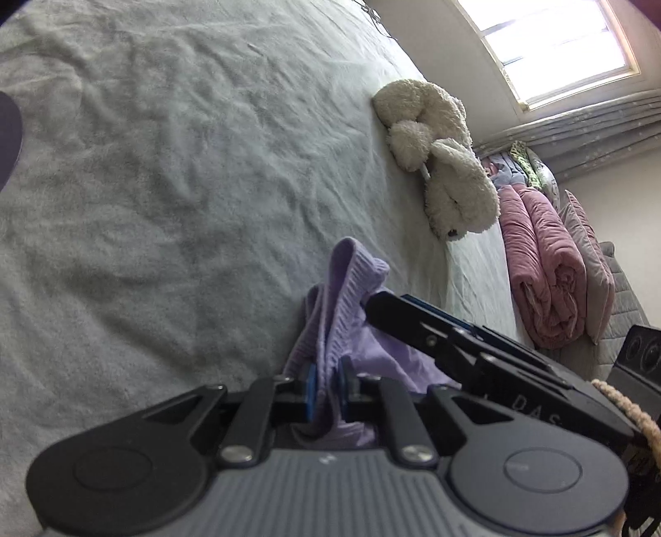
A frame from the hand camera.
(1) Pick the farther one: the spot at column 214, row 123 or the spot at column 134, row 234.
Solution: spot at column 214, row 123
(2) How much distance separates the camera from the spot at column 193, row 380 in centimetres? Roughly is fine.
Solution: 12
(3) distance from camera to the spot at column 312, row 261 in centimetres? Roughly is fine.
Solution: 20
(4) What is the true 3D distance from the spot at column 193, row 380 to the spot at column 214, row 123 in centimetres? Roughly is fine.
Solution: 15
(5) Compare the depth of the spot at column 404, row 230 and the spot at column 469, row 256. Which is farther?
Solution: spot at column 469, row 256
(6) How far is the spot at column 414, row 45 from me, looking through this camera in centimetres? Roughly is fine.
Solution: 166
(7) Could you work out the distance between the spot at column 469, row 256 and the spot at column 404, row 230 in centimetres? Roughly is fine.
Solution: 29
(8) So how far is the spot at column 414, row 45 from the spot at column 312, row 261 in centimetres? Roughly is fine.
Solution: 239
